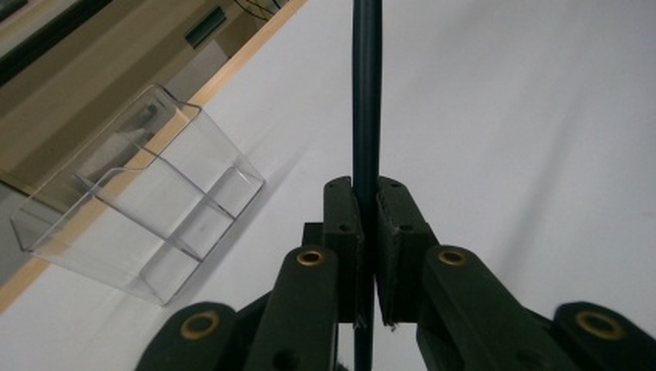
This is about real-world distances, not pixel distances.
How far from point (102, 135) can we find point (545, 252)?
28.9 cm

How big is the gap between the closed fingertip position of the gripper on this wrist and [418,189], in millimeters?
120

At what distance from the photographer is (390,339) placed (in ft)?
0.574

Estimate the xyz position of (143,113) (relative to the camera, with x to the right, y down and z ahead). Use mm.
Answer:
(-139, -54, 251)

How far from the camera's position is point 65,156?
3.876 feet

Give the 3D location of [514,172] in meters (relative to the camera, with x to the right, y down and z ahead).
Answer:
(0.112, -0.008, 0.202)

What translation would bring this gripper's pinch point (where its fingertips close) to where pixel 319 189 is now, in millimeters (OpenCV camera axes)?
(-17, -5, 146)

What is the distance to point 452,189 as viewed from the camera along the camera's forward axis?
8.34 inches

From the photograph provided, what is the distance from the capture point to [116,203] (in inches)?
8.04

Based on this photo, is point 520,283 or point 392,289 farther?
point 520,283

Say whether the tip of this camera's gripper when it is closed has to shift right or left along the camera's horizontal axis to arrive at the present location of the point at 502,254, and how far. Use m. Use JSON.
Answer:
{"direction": "right", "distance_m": 0.082}

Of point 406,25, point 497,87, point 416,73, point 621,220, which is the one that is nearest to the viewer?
point 621,220

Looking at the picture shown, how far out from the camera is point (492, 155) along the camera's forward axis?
21.4cm

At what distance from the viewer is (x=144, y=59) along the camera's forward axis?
1282mm

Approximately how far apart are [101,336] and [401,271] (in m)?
0.292

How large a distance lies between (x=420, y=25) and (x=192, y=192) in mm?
268

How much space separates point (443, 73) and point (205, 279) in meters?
0.252

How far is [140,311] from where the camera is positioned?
10.31 inches

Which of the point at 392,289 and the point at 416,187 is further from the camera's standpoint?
the point at 416,187

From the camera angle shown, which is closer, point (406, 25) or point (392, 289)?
point (392, 289)

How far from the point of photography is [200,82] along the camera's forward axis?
197.5cm

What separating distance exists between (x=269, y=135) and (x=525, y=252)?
0.780 ft

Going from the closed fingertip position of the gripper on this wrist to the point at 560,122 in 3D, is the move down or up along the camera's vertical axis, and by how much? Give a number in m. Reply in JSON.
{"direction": "up", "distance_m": 0.047}

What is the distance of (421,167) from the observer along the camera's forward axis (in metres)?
0.232

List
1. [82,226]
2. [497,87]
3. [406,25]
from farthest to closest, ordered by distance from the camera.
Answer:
[406,25] > [497,87] > [82,226]

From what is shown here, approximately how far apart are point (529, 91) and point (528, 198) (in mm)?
88

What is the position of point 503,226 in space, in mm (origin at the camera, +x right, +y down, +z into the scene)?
(97, 23, 185)
